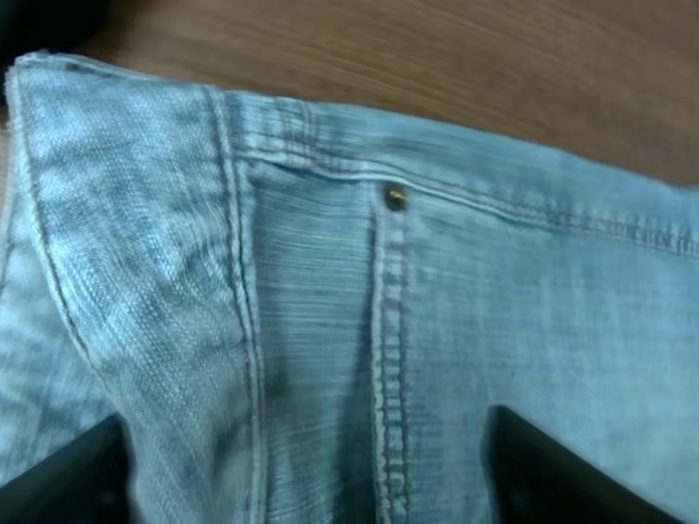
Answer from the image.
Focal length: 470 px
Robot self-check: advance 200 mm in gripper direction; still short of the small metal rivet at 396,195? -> No.
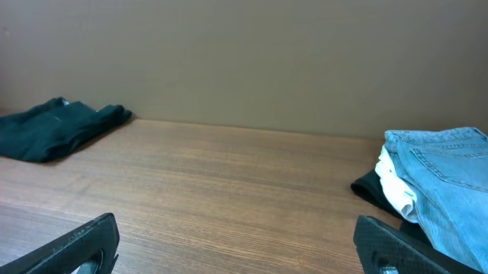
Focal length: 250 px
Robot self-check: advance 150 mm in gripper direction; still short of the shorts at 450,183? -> Yes.
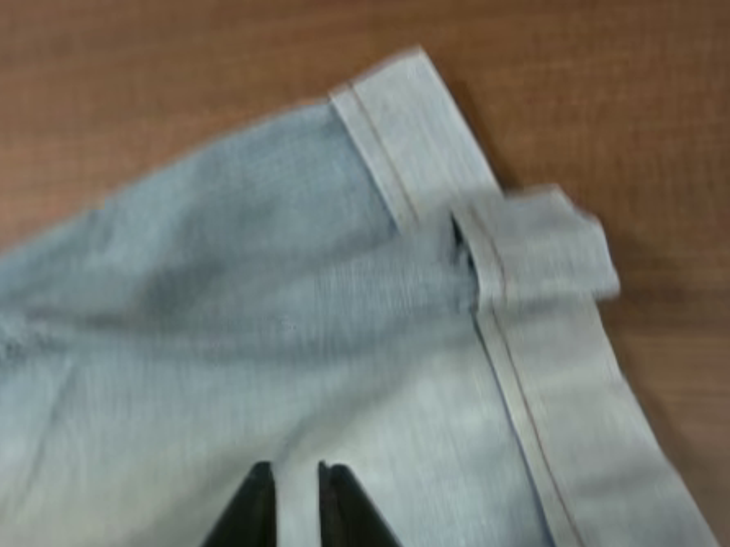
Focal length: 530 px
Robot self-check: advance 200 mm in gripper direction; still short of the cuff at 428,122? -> No.
